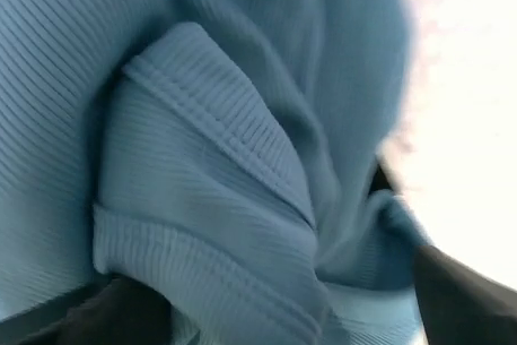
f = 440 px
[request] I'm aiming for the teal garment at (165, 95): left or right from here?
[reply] Left
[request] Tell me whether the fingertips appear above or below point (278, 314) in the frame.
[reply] Above
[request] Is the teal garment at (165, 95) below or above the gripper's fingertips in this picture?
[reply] Above
